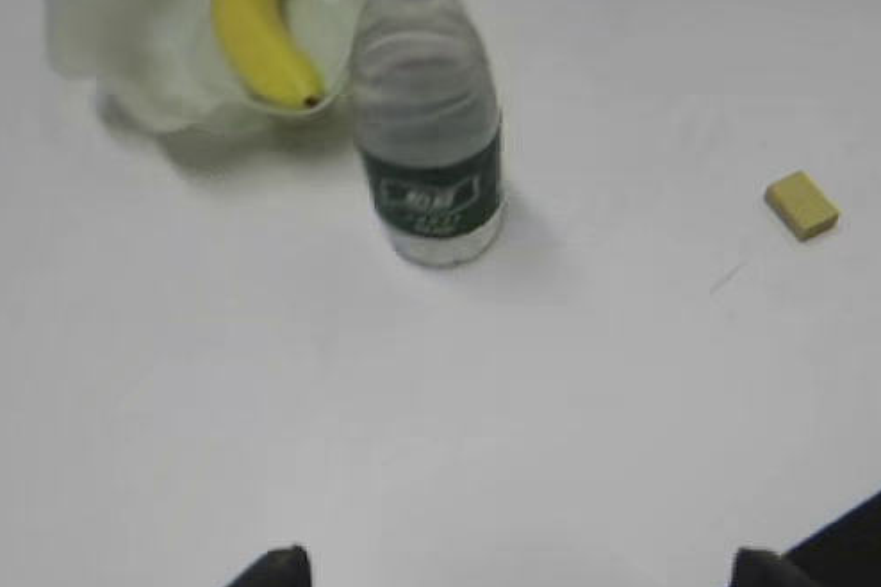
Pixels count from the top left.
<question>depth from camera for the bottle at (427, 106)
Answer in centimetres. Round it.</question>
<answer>Approximately 34 cm.</answer>
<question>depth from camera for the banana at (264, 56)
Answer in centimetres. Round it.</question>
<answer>Approximately 44 cm.</answer>
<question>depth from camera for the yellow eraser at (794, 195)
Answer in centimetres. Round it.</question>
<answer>Approximately 44 cm.</answer>
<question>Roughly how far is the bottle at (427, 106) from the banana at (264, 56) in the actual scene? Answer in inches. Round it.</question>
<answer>Close to 6 in.</answer>
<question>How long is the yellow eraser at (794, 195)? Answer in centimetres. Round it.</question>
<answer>Approximately 3 cm.</answer>
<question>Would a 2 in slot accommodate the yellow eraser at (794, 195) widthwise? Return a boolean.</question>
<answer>True</answer>
